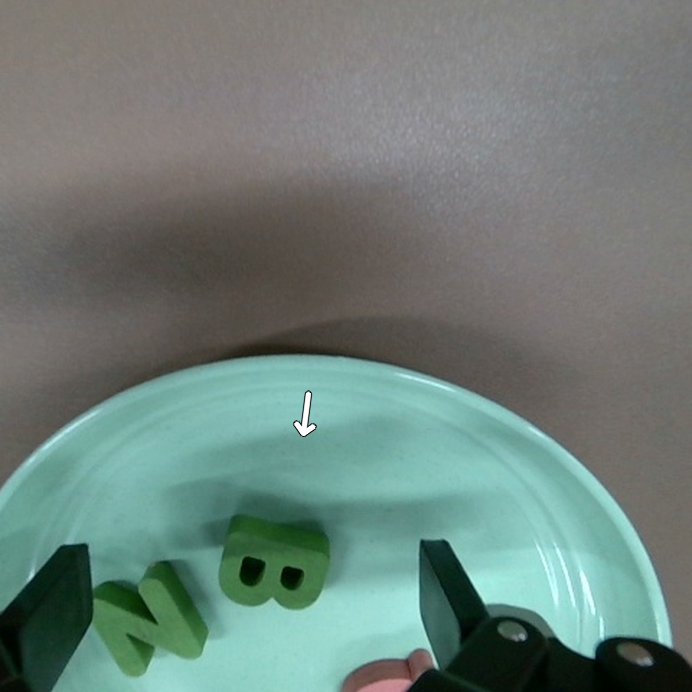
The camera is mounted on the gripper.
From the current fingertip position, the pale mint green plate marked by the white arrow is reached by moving 14 millimeters to the right, 36 millimeters up and 2 millimeters back.
